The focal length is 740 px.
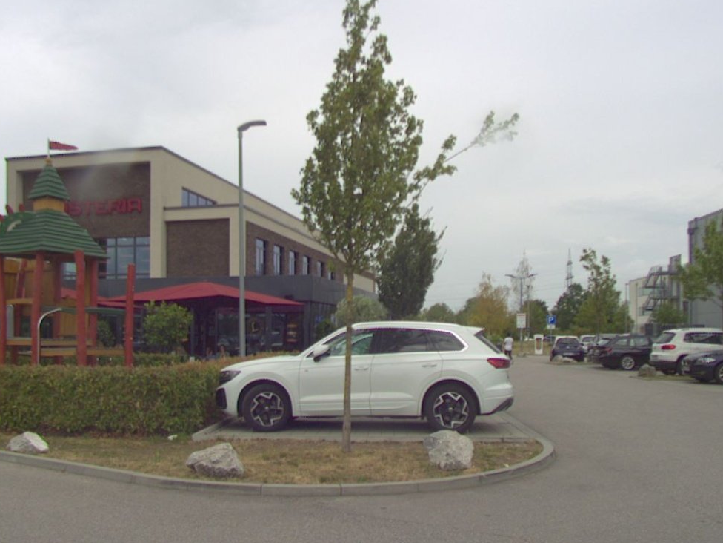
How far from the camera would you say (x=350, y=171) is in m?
9.02

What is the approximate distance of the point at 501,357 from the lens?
11.4 meters

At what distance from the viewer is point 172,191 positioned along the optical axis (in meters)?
32.4

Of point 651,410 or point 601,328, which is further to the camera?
point 601,328

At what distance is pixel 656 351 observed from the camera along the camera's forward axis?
89.1 feet

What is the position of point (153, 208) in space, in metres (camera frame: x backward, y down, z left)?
(-31.33, -2.61, 8.92)

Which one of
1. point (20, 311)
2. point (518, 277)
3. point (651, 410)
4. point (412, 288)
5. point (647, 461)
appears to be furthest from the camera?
point (518, 277)

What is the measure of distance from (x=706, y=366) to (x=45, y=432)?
18.9 m

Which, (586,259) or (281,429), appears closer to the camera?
(281,429)

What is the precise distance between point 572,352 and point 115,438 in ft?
110

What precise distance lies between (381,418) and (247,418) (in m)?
2.08

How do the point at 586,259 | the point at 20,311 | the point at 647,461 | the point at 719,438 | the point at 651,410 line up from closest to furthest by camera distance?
the point at 647,461 < the point at 719,438 < the point at 651,410 < the point at 20,311 < the point at 586,259

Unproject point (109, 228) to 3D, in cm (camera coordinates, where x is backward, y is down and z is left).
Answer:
(-3227, -185, 1124)

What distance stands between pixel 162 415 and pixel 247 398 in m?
1.35

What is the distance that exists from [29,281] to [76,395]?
268 inches

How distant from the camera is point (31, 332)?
556 inches

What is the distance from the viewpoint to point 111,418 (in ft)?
35.4

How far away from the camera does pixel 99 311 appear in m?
14.2

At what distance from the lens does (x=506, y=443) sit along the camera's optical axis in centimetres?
1024

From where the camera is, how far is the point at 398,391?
1127 centimetres

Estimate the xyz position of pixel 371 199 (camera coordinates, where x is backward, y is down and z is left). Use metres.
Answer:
(-9.22, -0.86, -0.11)

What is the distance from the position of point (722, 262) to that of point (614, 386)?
5984mm

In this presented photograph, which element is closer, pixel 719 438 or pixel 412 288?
pixel 719 438
